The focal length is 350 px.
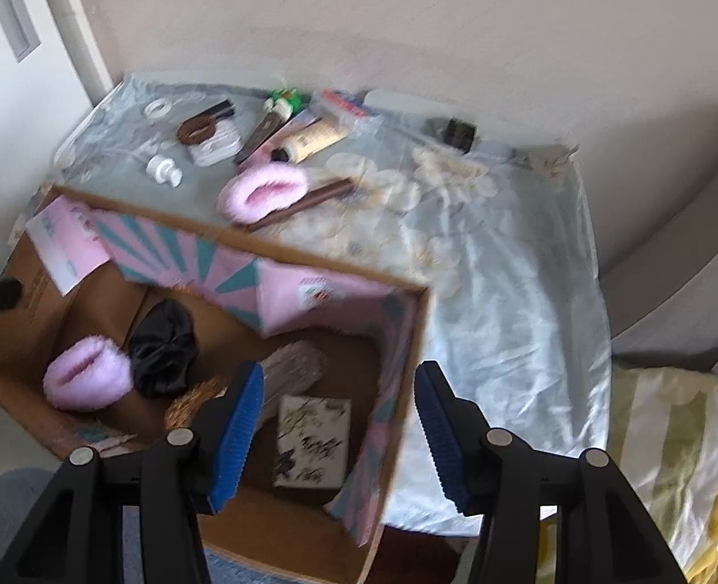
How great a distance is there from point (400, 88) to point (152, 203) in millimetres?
301

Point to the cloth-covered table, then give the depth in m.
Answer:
(514,257), 0.282 m

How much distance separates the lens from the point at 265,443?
0.732 ft

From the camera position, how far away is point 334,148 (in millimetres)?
328

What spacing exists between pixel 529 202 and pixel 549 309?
106 millimetres

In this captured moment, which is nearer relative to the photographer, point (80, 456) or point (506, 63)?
point (80, 456)

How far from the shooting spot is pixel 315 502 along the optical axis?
0.209 m

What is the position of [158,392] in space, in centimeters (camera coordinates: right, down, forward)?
(-14.7, 7.6, 22.2)

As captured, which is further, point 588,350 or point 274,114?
point 274,114

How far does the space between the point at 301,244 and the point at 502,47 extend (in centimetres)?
28.8

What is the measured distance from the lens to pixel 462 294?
0.267 metres

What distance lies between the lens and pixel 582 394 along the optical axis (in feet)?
0.797

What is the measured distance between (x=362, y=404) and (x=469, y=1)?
1.250 feet

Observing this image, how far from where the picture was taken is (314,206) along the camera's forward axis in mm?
300

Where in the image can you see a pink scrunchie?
[87, 374]

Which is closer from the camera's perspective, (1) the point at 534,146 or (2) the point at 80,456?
(2) the point at 80,456

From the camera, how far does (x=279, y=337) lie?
256 millimetres

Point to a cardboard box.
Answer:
[398,348]

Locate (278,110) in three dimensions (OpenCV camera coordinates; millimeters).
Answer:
(-89, -206, 354)

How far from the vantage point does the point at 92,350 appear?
0.207 m
